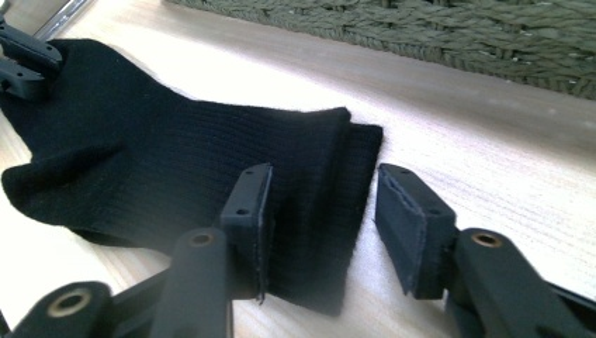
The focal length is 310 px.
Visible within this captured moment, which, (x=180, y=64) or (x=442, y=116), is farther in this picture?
(x=180, y=64)

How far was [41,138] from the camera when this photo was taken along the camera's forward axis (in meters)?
0.19

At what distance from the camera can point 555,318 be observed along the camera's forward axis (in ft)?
0.15

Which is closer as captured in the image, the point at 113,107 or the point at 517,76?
the point at 517,76

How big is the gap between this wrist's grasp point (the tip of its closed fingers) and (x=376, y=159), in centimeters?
2.5

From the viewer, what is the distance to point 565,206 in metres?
0.10

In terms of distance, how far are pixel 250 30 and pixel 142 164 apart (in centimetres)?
9.9

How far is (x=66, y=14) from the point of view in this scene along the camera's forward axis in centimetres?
27.0

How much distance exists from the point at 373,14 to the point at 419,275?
10.8 cm

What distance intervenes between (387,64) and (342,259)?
0.09 metres

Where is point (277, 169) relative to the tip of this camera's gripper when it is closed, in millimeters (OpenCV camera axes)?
(-16, -6, 5)

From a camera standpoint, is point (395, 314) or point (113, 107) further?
point (113, 107)

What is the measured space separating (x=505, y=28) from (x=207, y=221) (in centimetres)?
12.4

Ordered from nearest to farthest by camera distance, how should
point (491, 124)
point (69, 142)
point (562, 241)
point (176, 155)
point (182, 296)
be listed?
point (182, 296), point (562, 241), point (491, 124), point (176, 155), point (69, 142)

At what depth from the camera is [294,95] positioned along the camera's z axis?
14.9 cm

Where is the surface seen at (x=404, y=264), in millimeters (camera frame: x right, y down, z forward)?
(26, 23, 73)

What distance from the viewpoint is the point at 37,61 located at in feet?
0.68

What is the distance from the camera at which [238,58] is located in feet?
0.57

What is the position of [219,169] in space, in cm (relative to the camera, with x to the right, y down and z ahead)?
(-3.2, 0.1, 12.7)

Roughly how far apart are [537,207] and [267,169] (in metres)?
0.09

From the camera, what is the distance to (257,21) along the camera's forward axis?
182 millimetres

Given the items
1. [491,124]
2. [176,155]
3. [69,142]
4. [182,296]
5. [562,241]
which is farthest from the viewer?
[69,142]

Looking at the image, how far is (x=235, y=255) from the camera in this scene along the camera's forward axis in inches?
2.77

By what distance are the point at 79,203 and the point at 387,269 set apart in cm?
15.1

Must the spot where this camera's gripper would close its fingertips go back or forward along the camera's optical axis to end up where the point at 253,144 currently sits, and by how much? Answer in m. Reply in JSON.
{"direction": "forward", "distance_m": 0.018}

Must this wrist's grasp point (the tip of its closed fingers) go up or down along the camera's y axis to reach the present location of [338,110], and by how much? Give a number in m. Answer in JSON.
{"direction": "up", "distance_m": 0.028}

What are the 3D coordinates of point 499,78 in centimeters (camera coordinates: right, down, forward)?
(8.0, -3.5, 12.0)
